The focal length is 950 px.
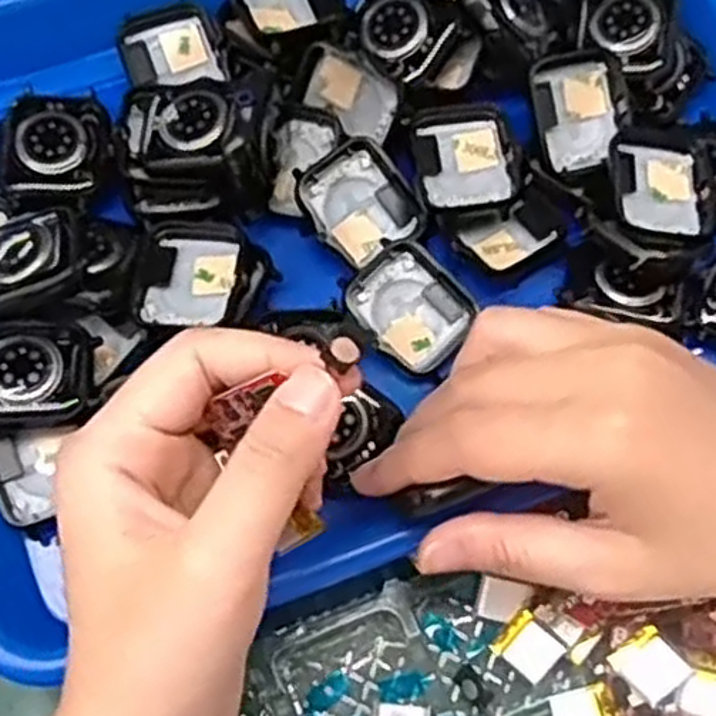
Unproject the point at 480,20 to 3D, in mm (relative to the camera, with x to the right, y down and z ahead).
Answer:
(44, -120, 359)

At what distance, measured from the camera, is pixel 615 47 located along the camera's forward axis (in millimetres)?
364

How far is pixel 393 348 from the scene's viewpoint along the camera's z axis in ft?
1.10

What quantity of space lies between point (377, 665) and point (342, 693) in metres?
0.01

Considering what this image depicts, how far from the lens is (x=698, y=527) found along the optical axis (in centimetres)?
25.2

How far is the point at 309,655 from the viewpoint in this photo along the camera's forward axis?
12.31 inches

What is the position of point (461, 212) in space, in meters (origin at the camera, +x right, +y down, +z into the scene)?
(0.037, -0.050, 0.344)

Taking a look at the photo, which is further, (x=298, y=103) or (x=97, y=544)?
(x=298, y=103)

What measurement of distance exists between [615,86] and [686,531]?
0.588 feet

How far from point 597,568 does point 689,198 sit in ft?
0.50

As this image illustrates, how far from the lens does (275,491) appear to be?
217 mm

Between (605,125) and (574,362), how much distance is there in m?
0.13

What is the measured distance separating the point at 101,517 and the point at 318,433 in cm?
5.5

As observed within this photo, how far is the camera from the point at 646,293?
0.33 metres

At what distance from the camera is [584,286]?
1.094 feet

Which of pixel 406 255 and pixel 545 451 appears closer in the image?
pixel 545 451

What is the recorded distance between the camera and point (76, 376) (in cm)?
31.4

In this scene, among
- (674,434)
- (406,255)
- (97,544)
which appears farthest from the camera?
(406,255)

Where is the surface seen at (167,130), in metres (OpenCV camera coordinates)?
(-0.066, -0.077, 0.342)

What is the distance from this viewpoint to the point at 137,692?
215mm

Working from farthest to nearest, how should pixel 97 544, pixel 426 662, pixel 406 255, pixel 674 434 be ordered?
pixel 406 255 → pixel 426 662 → pixel 674 434 → pixel 97 544

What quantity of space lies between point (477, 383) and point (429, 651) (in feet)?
0.32

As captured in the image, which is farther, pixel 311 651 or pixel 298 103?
pixel 298 103
